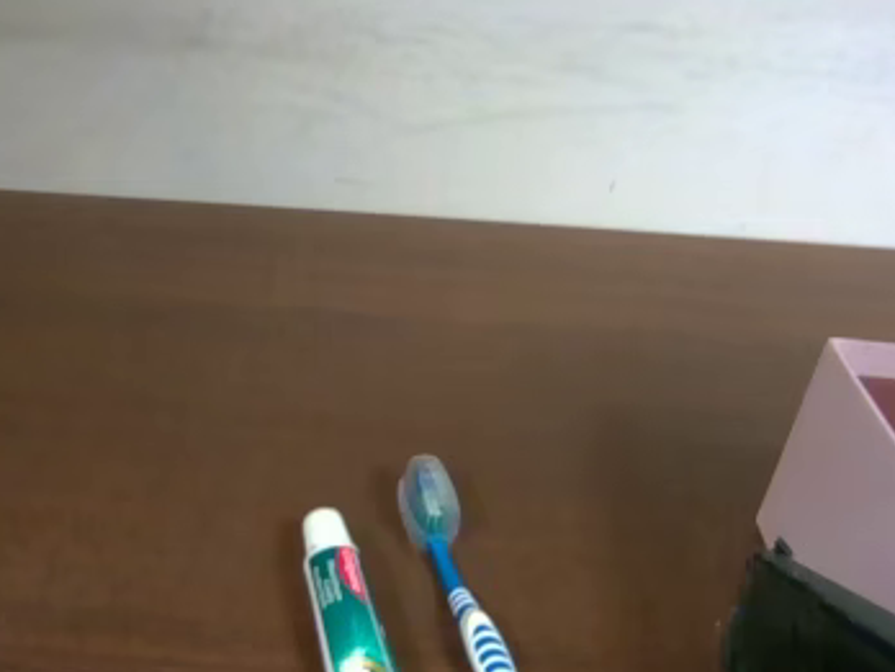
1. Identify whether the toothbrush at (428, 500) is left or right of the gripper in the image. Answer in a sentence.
I'd say right.
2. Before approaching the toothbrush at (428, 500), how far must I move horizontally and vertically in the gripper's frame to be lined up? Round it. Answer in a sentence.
Go 4 cm right and 14 cm down.
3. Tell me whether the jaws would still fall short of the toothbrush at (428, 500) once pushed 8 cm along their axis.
yes
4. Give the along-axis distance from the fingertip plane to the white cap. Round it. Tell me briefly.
Still 17 cm.
